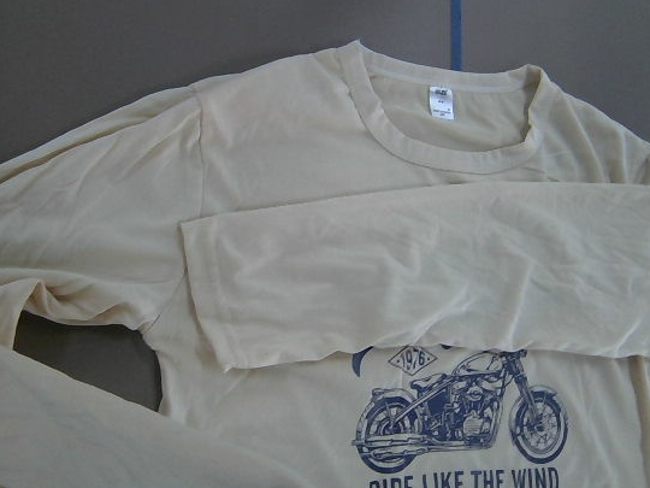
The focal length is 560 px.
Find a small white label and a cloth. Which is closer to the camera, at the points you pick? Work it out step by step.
Small white label: pixel (439, 96), depth ≈ 43.4 cm
Cloth: pixel (83, 231), depth ≈ 34.2 cm
Comparison: 34.2 < 43.4
Closer to the camera: cloth
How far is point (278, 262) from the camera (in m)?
0.37
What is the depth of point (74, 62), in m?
0.36
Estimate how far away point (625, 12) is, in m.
0.51
